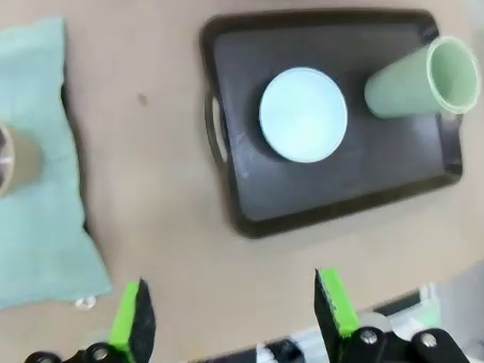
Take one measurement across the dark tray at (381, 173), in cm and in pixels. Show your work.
Physical size ≈ 29.0 cm
Opposite edges: (303, 10), (356, 210)
Apparent size = sqrt((356 - 303)^2 + (210 - 10)^2) = 207 px
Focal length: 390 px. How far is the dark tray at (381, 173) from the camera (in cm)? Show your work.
Distance from the camera = focal length * physical size / apparent size = 390 * 29.0 / 207 = 54.6 cm
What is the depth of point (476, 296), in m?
1.762
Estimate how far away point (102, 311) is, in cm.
45.5
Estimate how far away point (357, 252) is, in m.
0.558
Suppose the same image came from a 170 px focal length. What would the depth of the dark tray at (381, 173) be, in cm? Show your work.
Distance from the camera = focal length * physical size / apparent size = 170 * 29.0 / 207 = 23.8 cm
